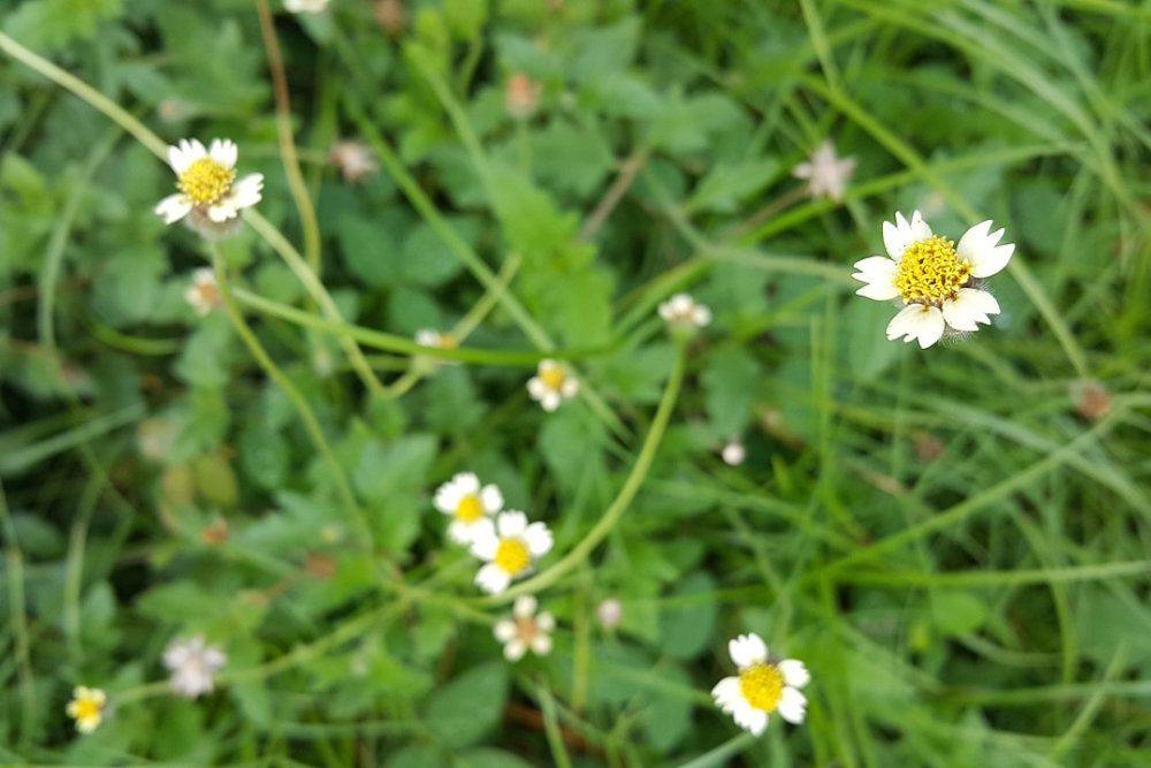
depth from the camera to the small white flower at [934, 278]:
152 mm
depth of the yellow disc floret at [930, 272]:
152 mm
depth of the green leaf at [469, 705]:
211 mm
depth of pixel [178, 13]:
215 mm
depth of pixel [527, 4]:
218 mm
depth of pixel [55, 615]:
220 mm
